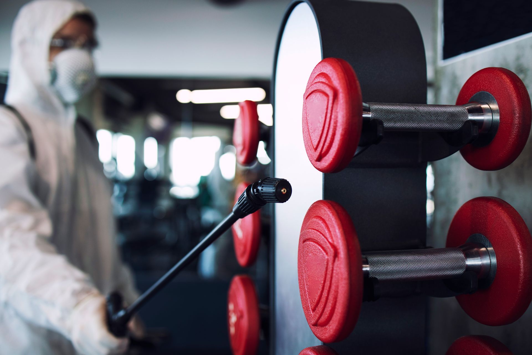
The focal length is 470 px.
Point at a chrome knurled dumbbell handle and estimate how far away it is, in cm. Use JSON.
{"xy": [428, 116], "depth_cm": 55.7}
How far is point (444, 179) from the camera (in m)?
0.85
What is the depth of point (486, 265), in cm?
57.0
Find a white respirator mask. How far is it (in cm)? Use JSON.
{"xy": [73, 74], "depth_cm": 110.7}
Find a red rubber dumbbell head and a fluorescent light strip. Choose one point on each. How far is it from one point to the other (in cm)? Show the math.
Red rubber dumbbell head: at (329, 271), depth ≈ 50.7 cm
Fluorescent light strip: at (220, 96), depth ≈ 477.9 cm
Difference across the image ≈ 107.0 cm
Depth difference = 477.9 - 50.7 = 427.2 cm
Straight-line distance = √(difference across the image² + depth difference²) = √(107.0² + 427.2²) = 440.4 cm
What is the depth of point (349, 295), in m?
0.48
